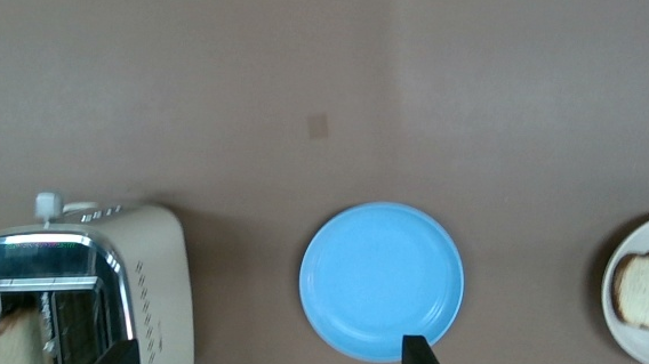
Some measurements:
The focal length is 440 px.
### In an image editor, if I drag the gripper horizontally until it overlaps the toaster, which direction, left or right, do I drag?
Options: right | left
left

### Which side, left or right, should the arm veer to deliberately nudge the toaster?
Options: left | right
left

